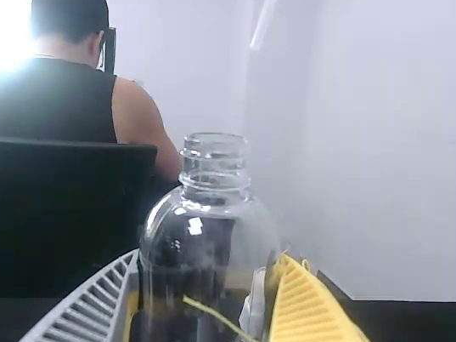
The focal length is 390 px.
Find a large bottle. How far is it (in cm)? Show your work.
Location: (210, 236)
Endpoints: (142, 265), (266, 266)
Size in the image = √((266 - 142)² + (266 - 265)²) = 124 px
Actual size ≈ 3.7 cm
Distance = focal length × actual size / size in the image = 390 × 3.7 / 124 = 11.6 cm
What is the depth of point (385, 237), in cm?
115.9
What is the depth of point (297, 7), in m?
1.73
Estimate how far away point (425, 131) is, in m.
1.03
